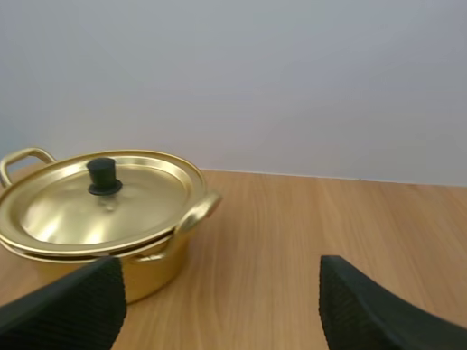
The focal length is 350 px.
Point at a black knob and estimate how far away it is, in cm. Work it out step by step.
Pixel: (101, 167)
Edges: (103, 157), (105, 195)
Size in pixels = sqrt((105 - 103)^2 + (195 - 157)^2) = 38 px
True size ≈ 3.3 cm
Distance = focal length * true size / size in pixels = 350 * 3.3 / 38 = 30.4 cm
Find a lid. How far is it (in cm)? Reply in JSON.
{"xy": [97, 203], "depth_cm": 29.2}
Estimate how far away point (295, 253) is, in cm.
36.4
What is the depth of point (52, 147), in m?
0.537
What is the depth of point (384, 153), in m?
0.479
